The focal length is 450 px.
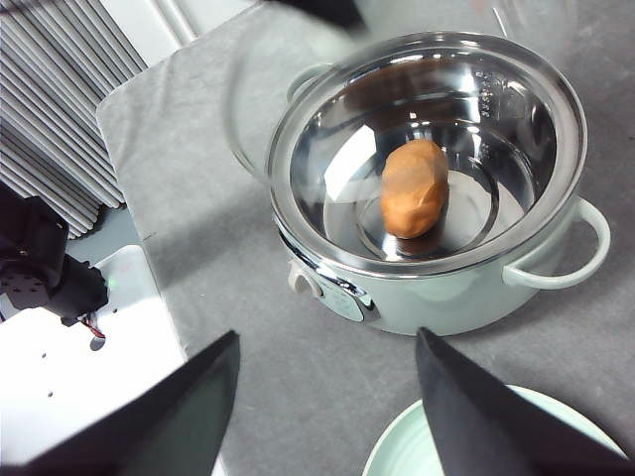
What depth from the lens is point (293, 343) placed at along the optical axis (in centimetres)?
43.4

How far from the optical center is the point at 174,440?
0.081 m

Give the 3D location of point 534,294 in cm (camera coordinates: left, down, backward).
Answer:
(-16.6, 4.6, -35.9)

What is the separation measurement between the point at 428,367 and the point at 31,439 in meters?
0.511

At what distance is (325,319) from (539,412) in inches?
14.21

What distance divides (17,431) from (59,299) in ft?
0.470

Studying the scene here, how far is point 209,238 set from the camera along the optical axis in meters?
0.528

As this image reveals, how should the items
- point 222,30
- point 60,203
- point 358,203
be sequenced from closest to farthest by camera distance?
point 358,203, point 222,30, point 60,203

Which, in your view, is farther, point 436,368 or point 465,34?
point 465,34

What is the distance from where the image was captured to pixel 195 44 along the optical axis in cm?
73.9

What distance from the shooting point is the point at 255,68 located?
2.179 ft

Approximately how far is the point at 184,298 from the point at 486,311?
0.318 m

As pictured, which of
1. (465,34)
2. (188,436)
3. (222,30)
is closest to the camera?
(188,436)

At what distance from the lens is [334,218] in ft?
1.451

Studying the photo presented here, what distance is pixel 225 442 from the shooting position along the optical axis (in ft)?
1.327

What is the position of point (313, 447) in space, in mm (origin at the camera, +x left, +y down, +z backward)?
(11, 179, -382)

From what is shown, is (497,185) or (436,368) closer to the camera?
(436,368)

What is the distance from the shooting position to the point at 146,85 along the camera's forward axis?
71.9cm

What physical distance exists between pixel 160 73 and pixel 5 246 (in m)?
0.416

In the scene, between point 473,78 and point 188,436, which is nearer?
point 188,436

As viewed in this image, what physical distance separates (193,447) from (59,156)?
167.1 cm

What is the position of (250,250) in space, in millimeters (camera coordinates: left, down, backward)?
(85, 15, -503)

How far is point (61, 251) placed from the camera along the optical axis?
461 millimetres
